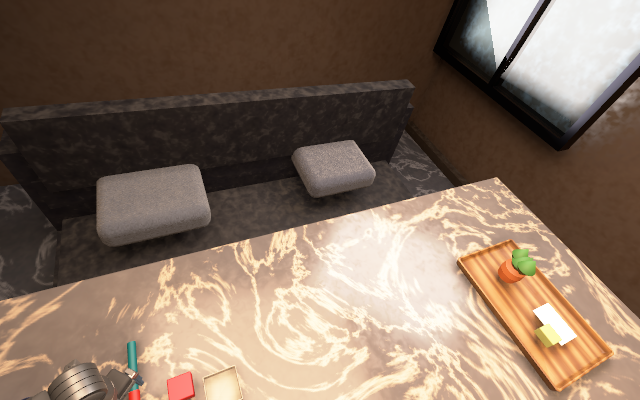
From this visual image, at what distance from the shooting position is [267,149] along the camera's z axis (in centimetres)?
173.2

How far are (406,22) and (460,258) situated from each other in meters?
1.807

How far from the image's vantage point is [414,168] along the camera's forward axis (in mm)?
2770

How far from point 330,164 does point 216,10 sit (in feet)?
3.438

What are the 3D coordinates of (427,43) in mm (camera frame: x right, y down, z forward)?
(844, -1228, 2470)

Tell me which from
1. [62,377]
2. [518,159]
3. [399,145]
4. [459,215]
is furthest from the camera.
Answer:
[399,145]

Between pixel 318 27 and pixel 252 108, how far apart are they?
2.986ft

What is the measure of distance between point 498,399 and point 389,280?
0.474 meters

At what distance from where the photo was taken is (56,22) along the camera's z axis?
58.95 inches

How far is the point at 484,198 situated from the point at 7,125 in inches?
79.39

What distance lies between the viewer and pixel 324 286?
1.117m

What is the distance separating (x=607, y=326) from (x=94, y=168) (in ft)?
7.239

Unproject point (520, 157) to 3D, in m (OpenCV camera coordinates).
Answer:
(1.399, -0.297, 2.196)

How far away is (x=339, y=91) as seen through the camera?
1.656m

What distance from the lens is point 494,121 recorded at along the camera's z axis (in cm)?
231.9

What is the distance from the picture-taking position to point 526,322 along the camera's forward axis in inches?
45.19

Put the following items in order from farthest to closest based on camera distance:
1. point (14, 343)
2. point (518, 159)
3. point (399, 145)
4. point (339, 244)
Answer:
point (399, 145)
point (518, 159)
point (339, 244)
point (14, 343)

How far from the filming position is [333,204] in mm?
1938

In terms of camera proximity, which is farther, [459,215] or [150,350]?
[459,215]

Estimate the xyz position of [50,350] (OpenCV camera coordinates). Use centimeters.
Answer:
(-73.7, 41.2, 86.1)

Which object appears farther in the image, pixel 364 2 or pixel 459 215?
pixel 364 2

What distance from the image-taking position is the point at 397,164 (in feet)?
9.077

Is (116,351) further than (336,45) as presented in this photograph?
No
